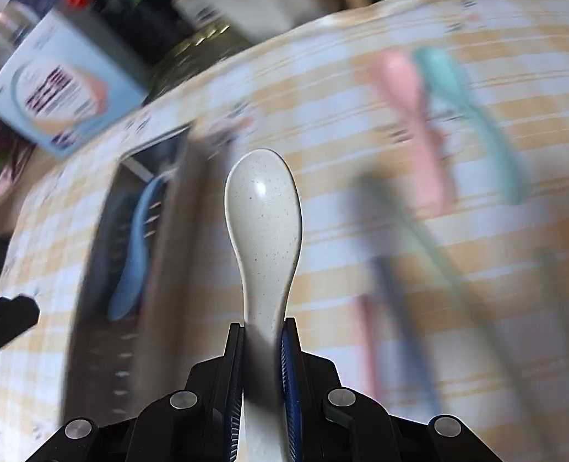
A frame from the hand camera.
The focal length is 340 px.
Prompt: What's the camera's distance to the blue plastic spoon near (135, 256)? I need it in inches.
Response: about 10.5 inches

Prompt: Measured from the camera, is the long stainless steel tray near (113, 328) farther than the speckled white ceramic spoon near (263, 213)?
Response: yes

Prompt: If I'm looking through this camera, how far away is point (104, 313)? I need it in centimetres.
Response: about 25.6 centimetres

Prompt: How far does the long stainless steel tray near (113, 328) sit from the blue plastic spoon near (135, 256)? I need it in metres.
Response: about 0.067 metres

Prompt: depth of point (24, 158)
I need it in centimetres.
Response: about 76.5 centimetres

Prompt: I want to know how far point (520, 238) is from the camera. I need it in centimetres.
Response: about 16.3 centimetres

